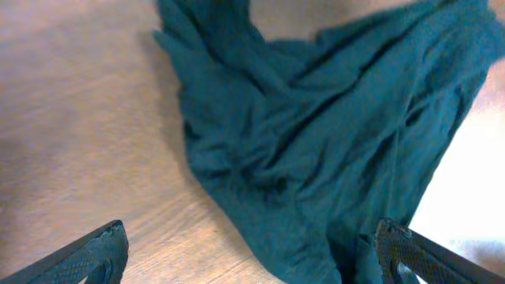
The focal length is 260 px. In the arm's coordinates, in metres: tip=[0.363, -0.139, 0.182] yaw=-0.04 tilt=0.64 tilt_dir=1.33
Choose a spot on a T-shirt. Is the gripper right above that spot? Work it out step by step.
T-shirt: at (323, 117)
Spot straight below the gripper: (227, 201)
Gap right in the image ≈ 0.116 m
Gap up in the image ≈ 0.101 m
Image right, in the arm's axes = (cos(yaw), sin(yaw)) = (cos(-0.04), sin(-0.04)) = (0.999, -0.040)
Image up, in the arm's axes = (-sin(yaw), cos(yaw)) = (0.040, 0.999)
Move = gap right · image right + gap up · image up = 0.116 · (0.999, -0.040) + 0.101 · (0.040, 0.999) = (0.120, 0.096) m
Goal = tip + move = (0.363, -0.139) + (0.120, 0.096) = (0.483, -0.043) m
Length of the move = √(0.120² + 0.096²) = 0.154 m
Lined up (within 0.02 m)? 0.154 ≥ 0.02, so no
